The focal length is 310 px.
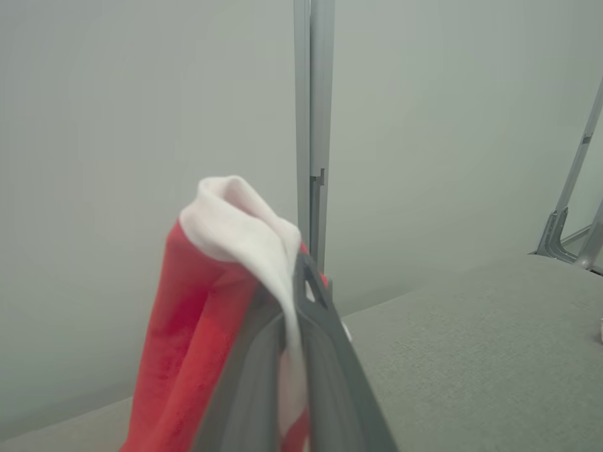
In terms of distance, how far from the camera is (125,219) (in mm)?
446

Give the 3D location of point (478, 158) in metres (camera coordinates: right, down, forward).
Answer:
(0.447, -0.170, 0.781)

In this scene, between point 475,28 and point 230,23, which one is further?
point 475,28

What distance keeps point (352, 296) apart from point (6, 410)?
700 millimetres

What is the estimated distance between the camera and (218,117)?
1.518 ft

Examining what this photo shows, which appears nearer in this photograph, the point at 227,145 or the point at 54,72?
the point at 54,72

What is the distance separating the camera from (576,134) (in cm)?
93.4

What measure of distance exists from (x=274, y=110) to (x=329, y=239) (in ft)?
0.970

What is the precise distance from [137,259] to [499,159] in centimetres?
88.0

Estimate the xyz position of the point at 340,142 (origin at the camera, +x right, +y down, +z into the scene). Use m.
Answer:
(0.073, -0.159, 0.593)

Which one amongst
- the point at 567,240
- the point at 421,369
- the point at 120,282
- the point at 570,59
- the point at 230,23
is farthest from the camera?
the point at 567,240

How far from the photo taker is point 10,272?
1.296ft

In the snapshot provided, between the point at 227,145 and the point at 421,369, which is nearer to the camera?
the point at 421,369

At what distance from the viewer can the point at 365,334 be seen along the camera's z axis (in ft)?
1.254

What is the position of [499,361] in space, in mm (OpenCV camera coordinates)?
(220, 151, 332)

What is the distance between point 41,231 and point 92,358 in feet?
0.773

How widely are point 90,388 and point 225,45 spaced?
60.7 centimetres

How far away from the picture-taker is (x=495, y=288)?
0.468m

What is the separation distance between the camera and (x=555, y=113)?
849 millimetres

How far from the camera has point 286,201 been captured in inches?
22.57

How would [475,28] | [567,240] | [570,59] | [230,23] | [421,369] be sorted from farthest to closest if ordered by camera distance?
1. [567,240]
2. [570,59]
3. [475,28]
4. [230,23]
5. [421,369]

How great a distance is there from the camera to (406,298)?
457 millimetres

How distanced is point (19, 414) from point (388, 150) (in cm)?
82.5
